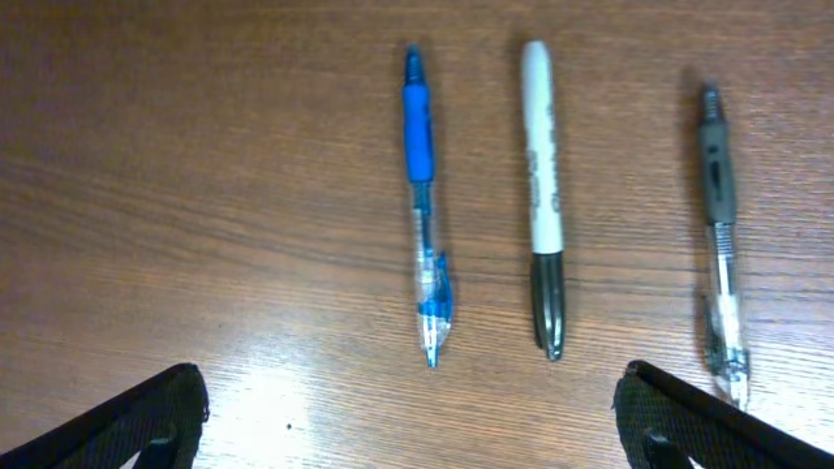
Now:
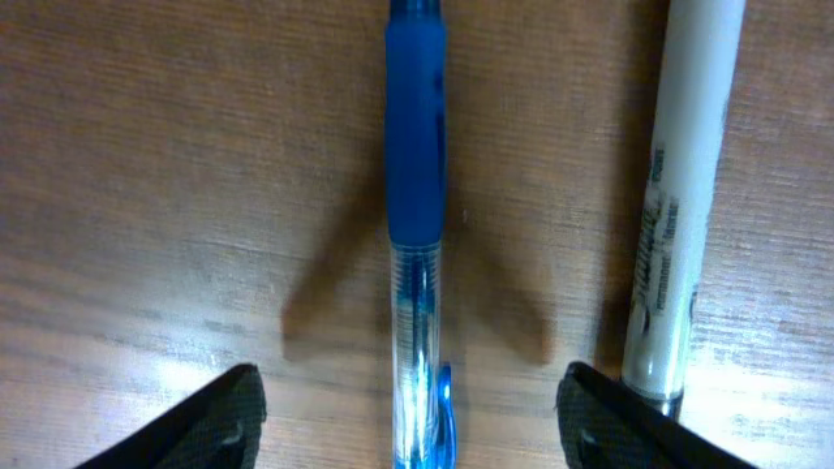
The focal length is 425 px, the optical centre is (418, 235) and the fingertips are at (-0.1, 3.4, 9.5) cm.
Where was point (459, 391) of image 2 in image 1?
[451, 269]
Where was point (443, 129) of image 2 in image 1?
[430, 129]
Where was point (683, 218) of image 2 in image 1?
[540, 160]
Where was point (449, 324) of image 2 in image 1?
[444, 229]
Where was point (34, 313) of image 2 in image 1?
[241, 237]
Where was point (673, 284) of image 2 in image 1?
[541, 192]
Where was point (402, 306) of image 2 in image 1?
[415, 212]
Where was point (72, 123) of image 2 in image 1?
[270, 141]
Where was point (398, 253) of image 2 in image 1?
[413, 188]
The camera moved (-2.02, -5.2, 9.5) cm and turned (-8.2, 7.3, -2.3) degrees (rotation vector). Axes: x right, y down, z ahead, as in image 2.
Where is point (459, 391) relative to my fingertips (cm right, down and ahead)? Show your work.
Match in image 1: (451, 269)
Lens distortion: small
With the camera's turn undone = (451, 269) rotated by (8.2, -7.3, 2.3) degrees = (397, 208)
Shift in y = 208 - 391 = -183 px
Pixels from centre = 208 - 235 = -27 px
Depth = (focal length * move down - pixels from centre * move ahead) / shift = (425 * (-5.2) - (-27) * 9.5) / (-183) = (-2210 - (-256.5)) / (-183) = -1953.5 / (-183) = 10.7 cm
Right of the camera = (x - centre x) * depth / focal length = (459 - 418) * 10.7 / 425 = 1.0 cm
Down from the camera = (y - centre y) * depth / focal length = (391 - 235) * 10.7 / 425 = 3.9 cm
From the fingertips = (right, down, depth) - fingertips = (1.0, 3.9, 10.7) - (-0.1, 3.4, 9.5) = (1.1, 0.5, 1.2) cm
Would the fingertips close on that exact spot? maybe
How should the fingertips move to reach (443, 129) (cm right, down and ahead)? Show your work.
Match in image 1: (430, 129)
Lens distortion: small
With the camera's turn undone = (430, 129) rotated by (8.2, -7.3, 2.3) degrees = (381, 60)
Shift in y = 60 - 129 = -69 px
Pixels from centre = 60 - 235 = -175 px
Depth = (focal length * move down - pixels from centre * move ahead) / shift = (425 * (-5.2) - (-175) * 9.5) / (-69) = (-2210 - (-1662.5)) / (-69) = -547.5 / (-69) = 7.9 cm
Right of the camera = (x - centre x) * depth / focal length = (443 - 418) * 7.9 / 425 = 0.5 cm
Down from the camera = (y - centre y) * depth / focal length = (129 - 235) * 7.9 / 425 = -2.0 cm
From the fingertips = (right, down, depth) - fingertips = (0.5, -2.0, 7.9) - (-0.1, 3.4, 9.5) = (0.6, -5.4, -1.6) cm
Would the fingertips close on that exact spot? no
